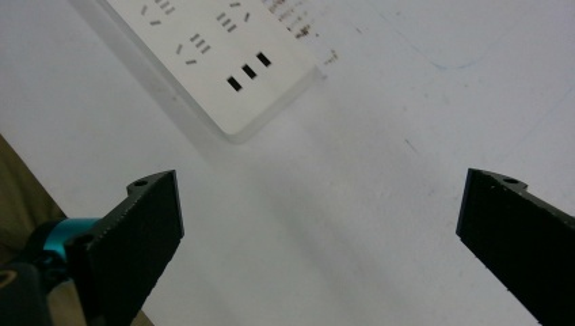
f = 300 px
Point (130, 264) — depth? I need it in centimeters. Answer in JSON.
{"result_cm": 7.1}
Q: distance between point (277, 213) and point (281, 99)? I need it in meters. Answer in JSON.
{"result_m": 0.086}
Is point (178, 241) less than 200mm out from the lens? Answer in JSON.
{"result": true}
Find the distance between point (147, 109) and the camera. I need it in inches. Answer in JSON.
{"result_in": 9.3}
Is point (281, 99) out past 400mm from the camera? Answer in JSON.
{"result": false}
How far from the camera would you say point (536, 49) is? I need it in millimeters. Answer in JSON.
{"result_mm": 250}
